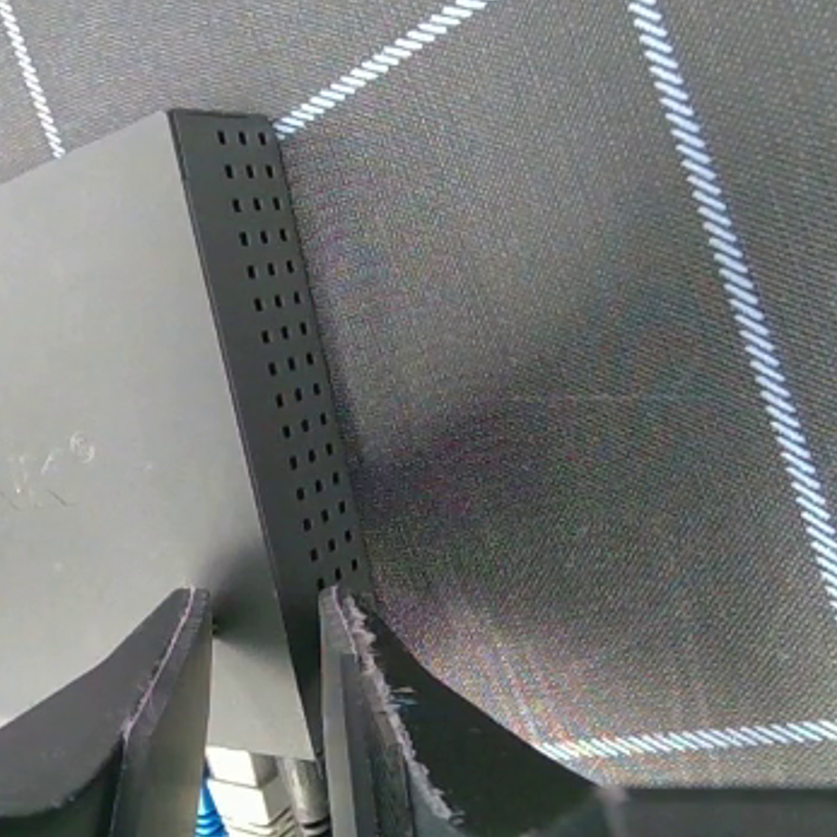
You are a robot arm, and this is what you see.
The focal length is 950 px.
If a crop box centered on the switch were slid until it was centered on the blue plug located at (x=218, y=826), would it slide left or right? right
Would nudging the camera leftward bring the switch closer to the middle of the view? yes
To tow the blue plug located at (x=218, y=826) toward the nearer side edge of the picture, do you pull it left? yes
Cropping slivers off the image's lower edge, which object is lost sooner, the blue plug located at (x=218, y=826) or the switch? the blue plug
